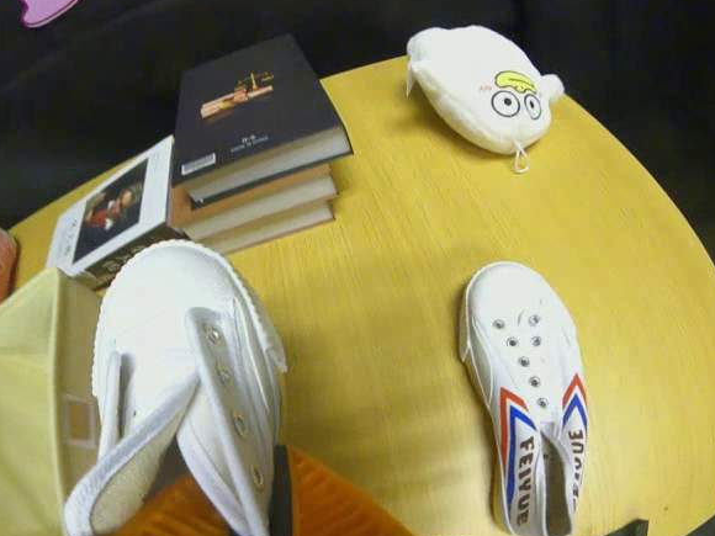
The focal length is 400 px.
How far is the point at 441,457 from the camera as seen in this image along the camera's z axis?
0.288 metres

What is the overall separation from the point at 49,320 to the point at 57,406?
141 millimetres

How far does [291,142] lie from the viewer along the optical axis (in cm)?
33.6

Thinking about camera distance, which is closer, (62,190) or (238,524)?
(238,524)

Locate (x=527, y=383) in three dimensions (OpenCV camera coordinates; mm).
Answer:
(117, 84, 243)

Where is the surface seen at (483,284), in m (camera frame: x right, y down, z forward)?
(0.098, 0.013, 0.303)

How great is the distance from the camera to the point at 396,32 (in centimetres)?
67.3

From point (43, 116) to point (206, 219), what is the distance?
0.525 m

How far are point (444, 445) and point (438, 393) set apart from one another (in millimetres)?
50

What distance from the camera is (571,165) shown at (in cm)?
40.3

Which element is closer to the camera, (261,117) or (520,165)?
(261,117)

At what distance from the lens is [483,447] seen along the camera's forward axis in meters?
0.285

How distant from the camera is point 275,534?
0.076m

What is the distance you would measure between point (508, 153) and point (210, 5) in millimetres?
541

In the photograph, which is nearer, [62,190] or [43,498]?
[43,498]

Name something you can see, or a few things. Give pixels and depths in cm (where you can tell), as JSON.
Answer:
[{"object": "open cream storage box", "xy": [8, 425], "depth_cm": 27.3}, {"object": "table", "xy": [402, 327], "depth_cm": 35.5}, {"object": "white shoe", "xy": [186, 376]}]

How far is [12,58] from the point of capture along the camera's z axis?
41.0 cm

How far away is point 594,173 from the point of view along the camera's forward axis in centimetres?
39.2
